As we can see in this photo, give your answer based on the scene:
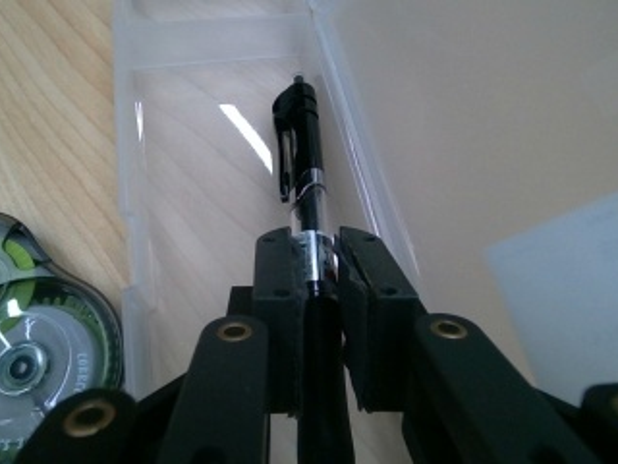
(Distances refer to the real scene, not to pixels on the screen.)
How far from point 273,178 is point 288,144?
0.061ft

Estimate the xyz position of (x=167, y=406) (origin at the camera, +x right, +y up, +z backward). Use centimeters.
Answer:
(-2.1, -2.6, -6.2)

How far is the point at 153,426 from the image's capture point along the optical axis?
5.9cm

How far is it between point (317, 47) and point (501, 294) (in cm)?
11.6

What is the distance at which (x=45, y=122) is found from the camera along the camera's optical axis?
143 mm

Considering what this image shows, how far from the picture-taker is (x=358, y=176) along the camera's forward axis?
0.148 meters

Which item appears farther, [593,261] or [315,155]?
[593,261]

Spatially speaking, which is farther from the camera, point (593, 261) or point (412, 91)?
point (412, 91)

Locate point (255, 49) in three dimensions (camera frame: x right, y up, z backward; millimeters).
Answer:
(-22, 75, -170)

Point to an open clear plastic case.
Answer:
(470,116)

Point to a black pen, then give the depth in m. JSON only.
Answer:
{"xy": [298, 136], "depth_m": 0.125}

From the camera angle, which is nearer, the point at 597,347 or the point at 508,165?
the point at 597,347

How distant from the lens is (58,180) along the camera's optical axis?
135 mm

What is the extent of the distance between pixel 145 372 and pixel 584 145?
18.0cm

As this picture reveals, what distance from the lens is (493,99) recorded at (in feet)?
0.579

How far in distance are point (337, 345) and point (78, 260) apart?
0.289ft

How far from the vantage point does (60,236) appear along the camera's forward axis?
0.418 ft

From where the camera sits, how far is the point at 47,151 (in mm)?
139

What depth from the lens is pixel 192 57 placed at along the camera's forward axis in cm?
16.5
